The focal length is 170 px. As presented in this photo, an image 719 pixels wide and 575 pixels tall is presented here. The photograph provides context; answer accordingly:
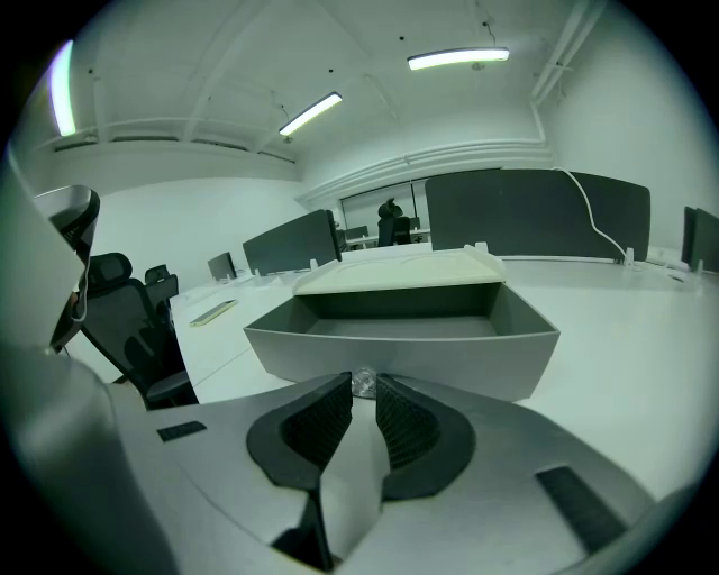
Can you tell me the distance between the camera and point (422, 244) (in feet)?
3.354

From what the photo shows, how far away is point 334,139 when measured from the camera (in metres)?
2.984

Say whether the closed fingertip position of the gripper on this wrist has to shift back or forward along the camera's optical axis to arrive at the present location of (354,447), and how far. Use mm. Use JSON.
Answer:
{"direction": "back", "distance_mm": 22}

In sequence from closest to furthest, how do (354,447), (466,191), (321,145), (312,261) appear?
1. (354,447)
2. (466,191)
3. (312,261)
4. (321,145)

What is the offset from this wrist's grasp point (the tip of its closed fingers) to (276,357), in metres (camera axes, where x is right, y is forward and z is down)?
(-0.066, 0.023, 0.004)

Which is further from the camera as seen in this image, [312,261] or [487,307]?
[312,261]

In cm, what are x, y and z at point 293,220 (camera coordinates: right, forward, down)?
(-31.7, 71.1, -31.9)

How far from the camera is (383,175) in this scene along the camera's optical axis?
9.722 feet

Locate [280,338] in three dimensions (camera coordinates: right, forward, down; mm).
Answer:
(-64, 121, 37)

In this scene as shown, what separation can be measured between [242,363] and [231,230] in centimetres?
333.1

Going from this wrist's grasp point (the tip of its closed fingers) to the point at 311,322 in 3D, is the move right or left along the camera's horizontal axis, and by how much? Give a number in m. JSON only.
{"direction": "left", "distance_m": 0.068}

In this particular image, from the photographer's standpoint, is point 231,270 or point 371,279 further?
point 231,270

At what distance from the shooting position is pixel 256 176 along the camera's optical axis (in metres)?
2.731

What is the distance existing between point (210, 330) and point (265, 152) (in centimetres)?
440.2

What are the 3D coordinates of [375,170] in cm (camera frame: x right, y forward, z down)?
(23.3, 275.7, -223.7)

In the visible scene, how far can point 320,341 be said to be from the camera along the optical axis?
11.2 cm

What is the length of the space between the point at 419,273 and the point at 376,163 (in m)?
3.177

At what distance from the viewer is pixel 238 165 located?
2394mm

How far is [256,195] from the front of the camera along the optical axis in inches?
109.49

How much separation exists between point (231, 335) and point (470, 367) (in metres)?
0.377

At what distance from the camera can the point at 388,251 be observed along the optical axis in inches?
37.68

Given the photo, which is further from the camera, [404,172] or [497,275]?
[404,172]

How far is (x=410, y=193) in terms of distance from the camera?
10.289 feet

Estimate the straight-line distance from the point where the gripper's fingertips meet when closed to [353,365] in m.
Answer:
0.005

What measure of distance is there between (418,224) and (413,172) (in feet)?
3.278

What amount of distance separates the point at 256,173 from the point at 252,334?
4.125 metres

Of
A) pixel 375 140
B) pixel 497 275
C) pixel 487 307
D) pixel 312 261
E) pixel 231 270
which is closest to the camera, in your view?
pixel 497 275
